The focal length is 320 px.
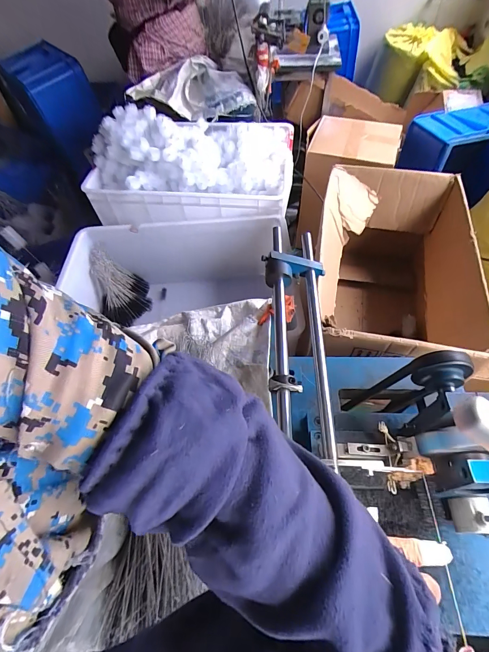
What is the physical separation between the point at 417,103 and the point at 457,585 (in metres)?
1.779

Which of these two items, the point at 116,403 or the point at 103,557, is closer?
the point at 116,403

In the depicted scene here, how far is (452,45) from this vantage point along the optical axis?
1.636m

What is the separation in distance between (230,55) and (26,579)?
1.608m

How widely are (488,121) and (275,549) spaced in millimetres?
1418

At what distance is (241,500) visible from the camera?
0.592 feet

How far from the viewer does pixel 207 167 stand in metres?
0.980

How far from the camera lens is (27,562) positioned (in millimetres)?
181

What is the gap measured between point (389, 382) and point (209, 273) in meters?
0.806

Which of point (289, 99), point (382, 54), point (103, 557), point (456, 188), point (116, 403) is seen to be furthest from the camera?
point (382, 54)

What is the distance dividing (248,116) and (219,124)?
0.399 feet

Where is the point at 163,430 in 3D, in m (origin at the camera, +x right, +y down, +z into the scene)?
(-0.041, 0.053, 0.164)

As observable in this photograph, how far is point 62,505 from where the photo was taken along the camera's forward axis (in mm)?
217

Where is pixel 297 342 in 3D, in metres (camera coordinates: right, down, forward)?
(0.117, 0.037, 0.710)

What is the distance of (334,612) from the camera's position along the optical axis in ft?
0.540

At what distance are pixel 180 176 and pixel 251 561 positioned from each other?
0.990 metres

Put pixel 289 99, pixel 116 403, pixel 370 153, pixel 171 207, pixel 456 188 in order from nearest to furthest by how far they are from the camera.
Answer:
1. pixel 116 403
2. pixel 456 188
3. pixel 171 207
4. pixel 370 153
5. pixel 289 99

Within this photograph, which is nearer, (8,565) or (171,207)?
(8,565)

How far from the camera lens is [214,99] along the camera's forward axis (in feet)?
3.869

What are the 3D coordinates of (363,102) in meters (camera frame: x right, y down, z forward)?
(0.507, -0.952, 1.379)

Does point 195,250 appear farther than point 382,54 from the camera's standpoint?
No

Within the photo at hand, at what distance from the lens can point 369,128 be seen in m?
1.222

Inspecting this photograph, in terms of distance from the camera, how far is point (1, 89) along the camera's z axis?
2.039m
